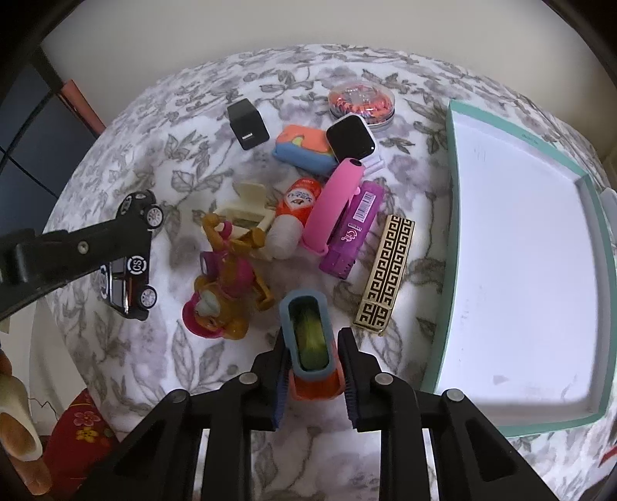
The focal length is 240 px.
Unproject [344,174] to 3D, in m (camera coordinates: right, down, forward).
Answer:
(0.019, -0.059, 0.134)

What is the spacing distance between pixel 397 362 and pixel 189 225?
0.209m

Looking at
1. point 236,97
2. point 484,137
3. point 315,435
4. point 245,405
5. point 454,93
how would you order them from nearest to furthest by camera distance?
point 245,405 < point 315,435 < point 484,137 < point 454,93 < point 236,97

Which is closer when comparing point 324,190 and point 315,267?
point 324,190

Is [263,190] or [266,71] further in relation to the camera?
[266,71]

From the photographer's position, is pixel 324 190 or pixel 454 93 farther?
pixel 454 93

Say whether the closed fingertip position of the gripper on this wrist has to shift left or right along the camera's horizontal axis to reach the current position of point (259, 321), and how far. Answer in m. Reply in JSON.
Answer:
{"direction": "left", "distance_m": 0.038}

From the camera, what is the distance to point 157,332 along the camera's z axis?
170mm

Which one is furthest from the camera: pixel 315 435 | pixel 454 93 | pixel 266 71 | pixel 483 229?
pixel 266 71

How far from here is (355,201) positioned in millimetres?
168

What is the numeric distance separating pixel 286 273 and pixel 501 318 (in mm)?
165

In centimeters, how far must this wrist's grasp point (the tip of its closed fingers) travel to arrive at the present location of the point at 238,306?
5.1

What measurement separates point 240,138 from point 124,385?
27.4 centimetres

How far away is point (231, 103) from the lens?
0.270 meters

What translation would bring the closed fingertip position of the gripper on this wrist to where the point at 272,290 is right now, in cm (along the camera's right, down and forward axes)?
(-3.0, -2.3, 3.8)

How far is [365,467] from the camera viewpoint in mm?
116

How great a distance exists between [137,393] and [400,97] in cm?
43.1

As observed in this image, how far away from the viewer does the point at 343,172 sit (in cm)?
13.4

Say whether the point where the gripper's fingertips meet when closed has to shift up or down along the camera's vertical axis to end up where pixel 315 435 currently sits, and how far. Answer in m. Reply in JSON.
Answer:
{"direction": "down", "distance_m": 0.071}

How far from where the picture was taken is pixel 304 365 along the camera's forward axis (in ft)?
0.295

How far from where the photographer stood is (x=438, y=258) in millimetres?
156

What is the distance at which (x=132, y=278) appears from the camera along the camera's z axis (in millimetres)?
98

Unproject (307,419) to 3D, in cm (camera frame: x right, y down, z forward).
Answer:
(-0.4, 9.7, 13.5)

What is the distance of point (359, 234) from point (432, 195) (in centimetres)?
7.7

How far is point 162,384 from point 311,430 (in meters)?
0.128

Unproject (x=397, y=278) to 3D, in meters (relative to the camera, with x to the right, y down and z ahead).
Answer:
(0.053, 0.004, 0.142)

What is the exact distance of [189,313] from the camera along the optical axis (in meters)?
0.129
